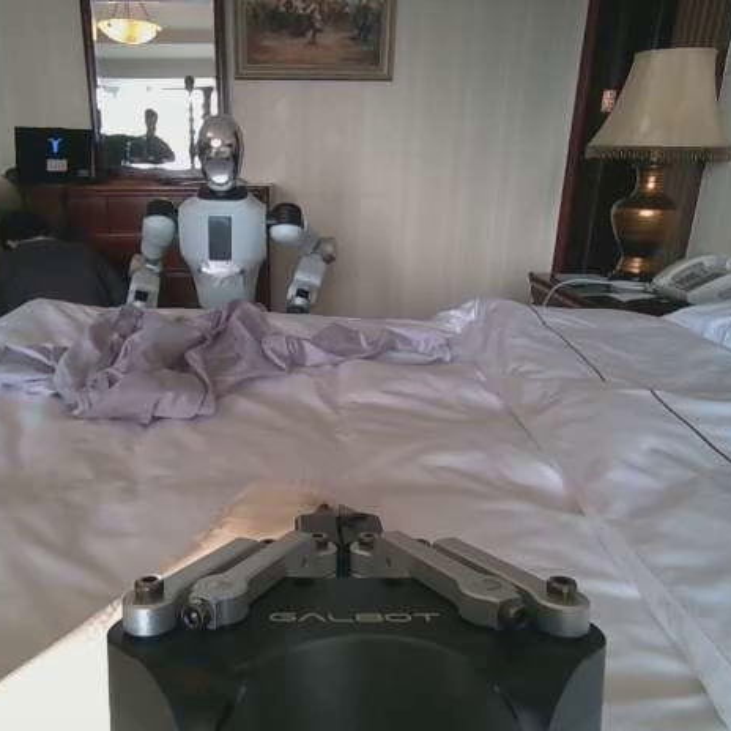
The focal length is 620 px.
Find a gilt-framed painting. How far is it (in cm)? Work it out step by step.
Pixel: (284, 38)
Endpoints: (233, 40), (393, 40)
Size in the image = 393 - 233 = 160 px
Physical size ≈ 80.0 cm
Depth = focal length * physical size / size in the image = 620 * 80.0 / 160 = 310.0 cm
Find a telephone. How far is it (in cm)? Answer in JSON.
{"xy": [700, 279], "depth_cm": 183.4}
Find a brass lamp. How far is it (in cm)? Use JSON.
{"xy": [662, 122], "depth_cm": 190.7}
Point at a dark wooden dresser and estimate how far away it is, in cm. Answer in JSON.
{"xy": [98, 213], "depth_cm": 289.9}
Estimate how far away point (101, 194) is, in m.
2.869
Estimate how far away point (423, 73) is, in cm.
314.2
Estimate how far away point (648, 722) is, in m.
0.416
